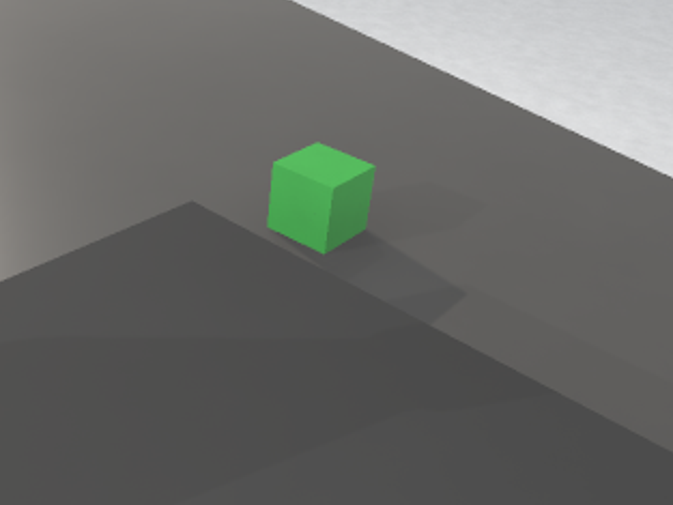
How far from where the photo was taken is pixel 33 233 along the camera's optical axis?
0.41 metres

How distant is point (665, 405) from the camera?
0.35 m

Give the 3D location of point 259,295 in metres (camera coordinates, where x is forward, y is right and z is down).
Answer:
(0.271, -0.024, 0.013)

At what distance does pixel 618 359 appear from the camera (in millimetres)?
376

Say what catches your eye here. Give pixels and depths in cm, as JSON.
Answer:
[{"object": "box", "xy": [179, 467], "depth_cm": 20.6}, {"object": "cube", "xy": [319, 196], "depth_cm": 40.9}]

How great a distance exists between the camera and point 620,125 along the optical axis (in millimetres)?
2808

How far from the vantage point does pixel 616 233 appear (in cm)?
47.4

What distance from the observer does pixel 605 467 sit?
225 millimetres

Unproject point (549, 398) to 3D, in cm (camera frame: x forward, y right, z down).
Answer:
(24.6, 5.8, 4.0)

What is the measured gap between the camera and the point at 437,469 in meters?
0.22

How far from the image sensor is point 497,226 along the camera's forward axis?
1.524 ft
